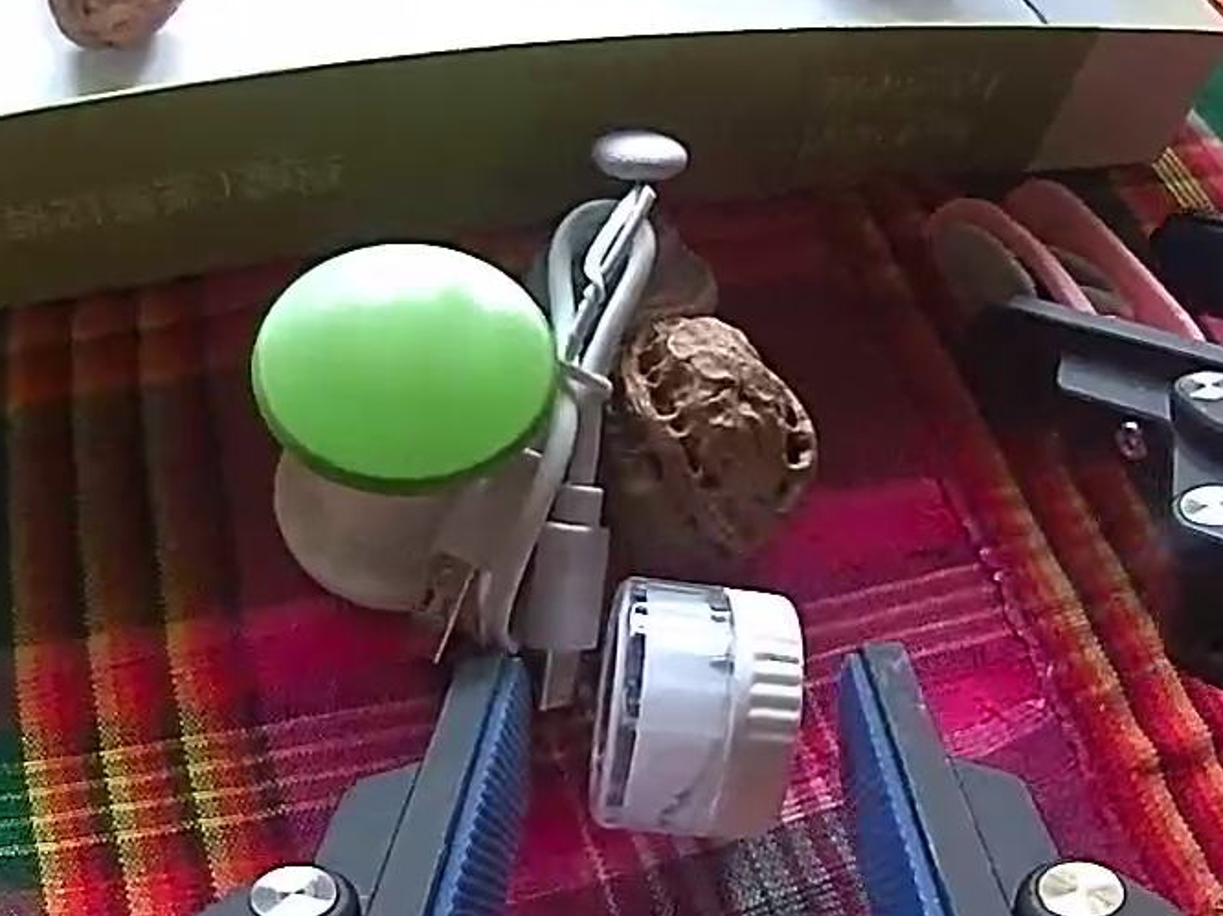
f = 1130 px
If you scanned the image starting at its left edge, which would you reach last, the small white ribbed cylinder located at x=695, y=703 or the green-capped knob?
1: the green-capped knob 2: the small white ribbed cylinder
2: the small white ribbed cylinder
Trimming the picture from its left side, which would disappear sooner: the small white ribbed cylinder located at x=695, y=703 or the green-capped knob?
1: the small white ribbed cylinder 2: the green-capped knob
2: the green-capped knob
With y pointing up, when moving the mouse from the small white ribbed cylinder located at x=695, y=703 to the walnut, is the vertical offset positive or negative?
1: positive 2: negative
1: positive
